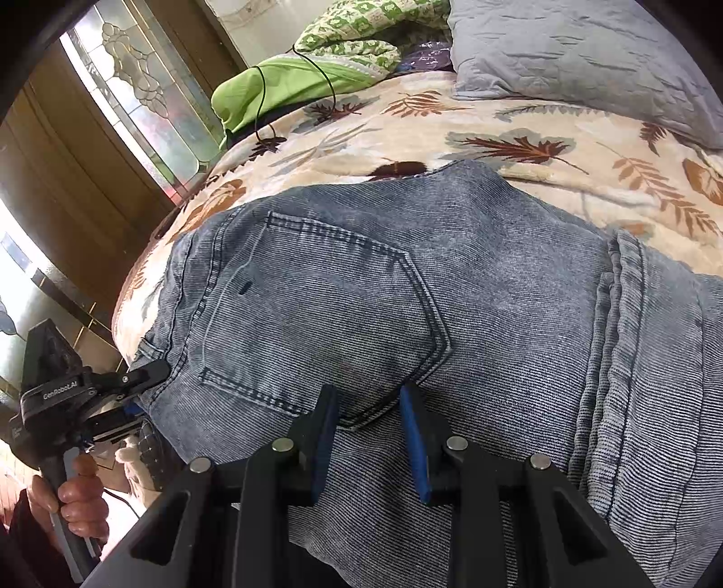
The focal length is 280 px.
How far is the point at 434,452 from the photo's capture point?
0.08 m

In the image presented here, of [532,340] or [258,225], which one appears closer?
[532,340]

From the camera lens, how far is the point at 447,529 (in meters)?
0.09

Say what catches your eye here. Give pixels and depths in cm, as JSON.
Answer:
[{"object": "pants", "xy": [452, 294], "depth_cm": 13.2}]

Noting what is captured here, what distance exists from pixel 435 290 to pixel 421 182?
85mm

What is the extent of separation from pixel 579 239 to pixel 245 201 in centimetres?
35.4

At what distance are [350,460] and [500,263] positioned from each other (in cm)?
12.3

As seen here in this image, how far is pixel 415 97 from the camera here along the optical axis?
36.8 cm

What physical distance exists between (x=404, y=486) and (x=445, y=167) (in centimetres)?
19.2

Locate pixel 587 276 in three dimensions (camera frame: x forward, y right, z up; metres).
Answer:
(0.113, 0.119, 0.023)

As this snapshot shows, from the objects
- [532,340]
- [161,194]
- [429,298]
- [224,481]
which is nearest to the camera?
[224,481]

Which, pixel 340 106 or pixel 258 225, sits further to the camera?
pixel 340 106

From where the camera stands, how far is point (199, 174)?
782mm

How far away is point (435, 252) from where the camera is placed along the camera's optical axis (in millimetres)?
146

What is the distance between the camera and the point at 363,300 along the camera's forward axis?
142 mm

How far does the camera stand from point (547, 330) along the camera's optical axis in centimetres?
10.9

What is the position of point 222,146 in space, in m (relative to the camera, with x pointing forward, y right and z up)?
(0.547, -0.375, 0.448)

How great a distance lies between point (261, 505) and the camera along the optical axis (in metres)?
0.06
